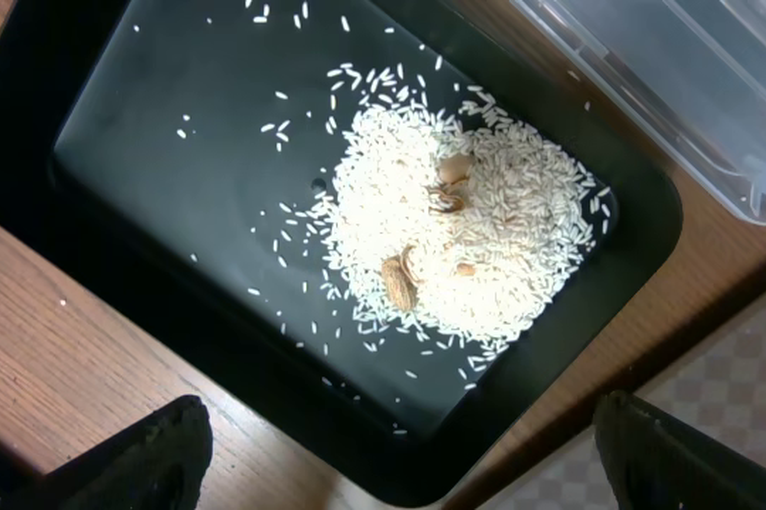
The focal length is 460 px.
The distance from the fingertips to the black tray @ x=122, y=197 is 21 centimetres.
